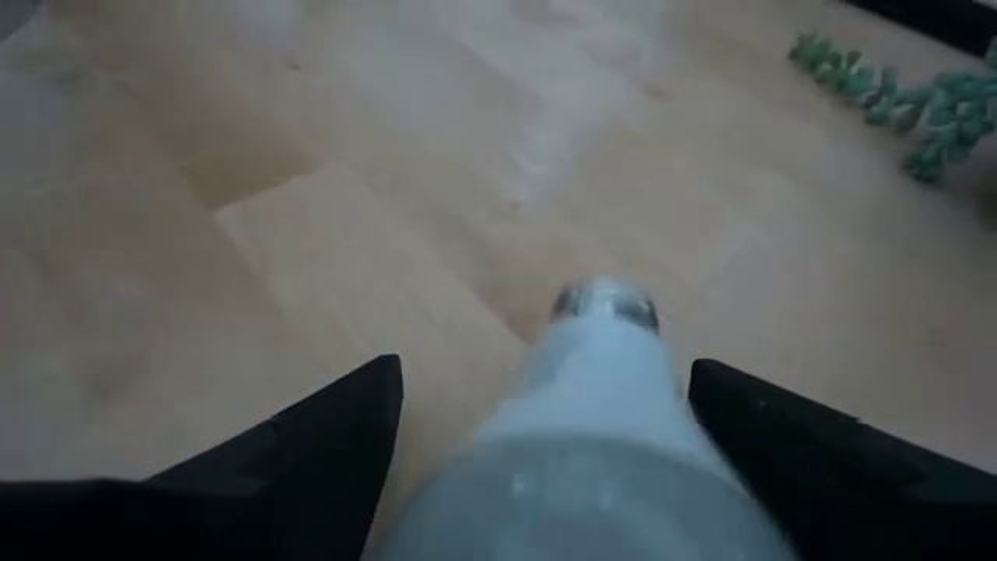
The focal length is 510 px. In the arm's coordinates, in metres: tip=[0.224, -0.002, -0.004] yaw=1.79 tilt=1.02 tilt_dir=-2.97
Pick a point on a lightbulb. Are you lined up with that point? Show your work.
Lightbulb: at (600, 421)
Where the gripper would land if lowered straight down: (540, 395)
Offset right in the image: about 0.002 m
Offset up in the image: about -0.023 m
Image right, in the arm's axes = (cos(yaw), sin(yaw)) = (cos(1.79), sin(1.79)) = (-0.217, 0.976)
Image up, in the arm's axes = (-sin(yaw), cos(yaw)) = (-0.976, -0.217)
Move = offset right * image right + offset up * image up = 0.002 * (-0.217, 0.976) + (-0.023) * (-0.976, -0.217) = (0.022, 0.007) m
New position = tip + move = (0.224, -0.002) + (0.022, 0.007) = (0.246, 0.005) m
Length of the move = sqrt(0.022^2 + 0.007^2) = 0.023 m
Lined up (within 0.02 m)? 0.023 >= 0.02, so no
